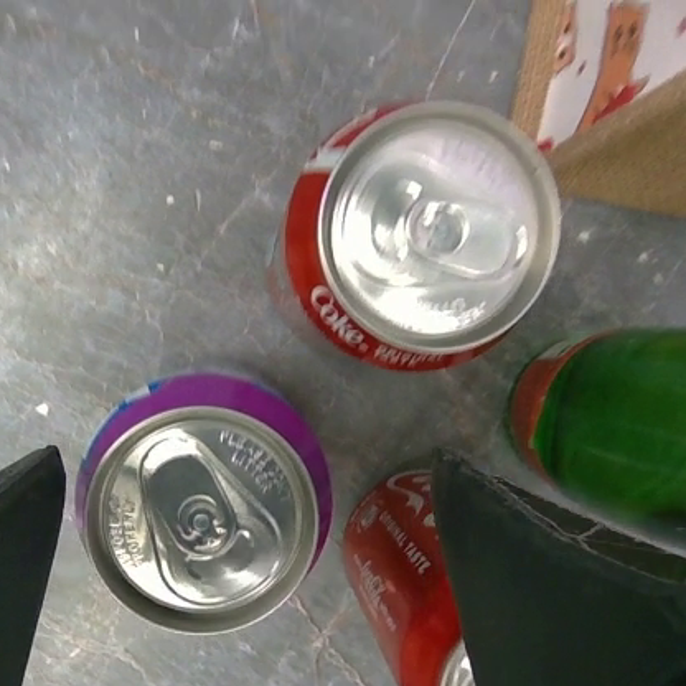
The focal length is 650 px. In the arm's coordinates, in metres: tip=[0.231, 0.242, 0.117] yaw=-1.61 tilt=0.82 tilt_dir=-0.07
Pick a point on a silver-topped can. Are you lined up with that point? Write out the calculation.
Silver-topped can: pixel (205, 493)
Where the gripper would land if lowered straight down: (245, 470)
Gap right in the picture ~ -0.009 m
Gap up in the picture ~ -0.004 m
Picture right, in the arm's axes = (cos(yaw), sin(yaw)) = (cos(-1.61), sin(-1.61)) = (-0.039, -0.999)
Picture up, in the arm's axes = (-sin(yaw), cos(yaw)) = (0.999, -0.039)
Move = gap right * picture right + gap up * picture up = -0.009 * (-0.039, -0.999) + (-0.004) * (0.999, -0.039) = (-0.004, 0.009) m
New position = tip + move = (0.231, 0.242) + (-0.004, 0.009) = (0.227, 0.251) m
Length of the move = sqrt((-0.004)**2 + 0.009**2) = 0.010 m
Lined up (within 0.02 m)? 0.010 < 0.02, so yes
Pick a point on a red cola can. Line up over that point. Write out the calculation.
Red cola can: pixel (416, 243)
Where the gripper would land if lowered straight down: (245, 470)
Gap right in the picture ~ 0.037 m
Gap up in the picture ~ 0.051 m
Picture right, in the arm's axes = (cos(yaw), sin(yaw)) = (cos(-1.61), sin(-1.61)) = (-0.039, -0.999)
Picture up, in the arm's axes = (-sin(yaw), cos(yaw)) = (0.999, -0.039)
Move = gap right * picture right + gap up * picture up = 0.037 * (-0.039, -0.999) + 0.051 * (0.999, -0.039) = (0.050, -0.039) m
New position = tip + move = (0.231, 0.242) + (0.050, -0.039) = (0.281, 0.203) m
Length of the move = sqrt(0.050**2 + (-0.039)**2) = 0.063 m
Lined up before moving (within 0.02 m)? 0.063 >= 0.02, so no
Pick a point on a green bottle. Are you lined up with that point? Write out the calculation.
Green bottle: pixel (652, 424)
Where the gripper would land if lowered straight down: (245, 470)
Gap right in the picture ~ 0.113 m
Gap up in the picture ~ 0.008 m
Picture right, in the arm's axes = (cos(yaw), sin(yaw)) = (cos(-1.61), sin(-1.61)) = (-0.039, -0.999)
Picture up, in the arm's axes = (-sin(yaw), cos(yaw)) = (0.999, -0.039)
Move = gap right * picture right + gap up * picture up = 0.113 * (-0.039, -0.999) + 0.008 * (0.999, -0.039) = (0.004, -0.113) m
New position = tip + move = (0.231, 0.242) + (0.004, -0.113) = (0.235, 0.129) m
Length of the move = sqrt(0.004**2 + (-0.113)**2) = 0.113 m
Lined up (within 0.02 m)? 0.113 >= 0.02, so no
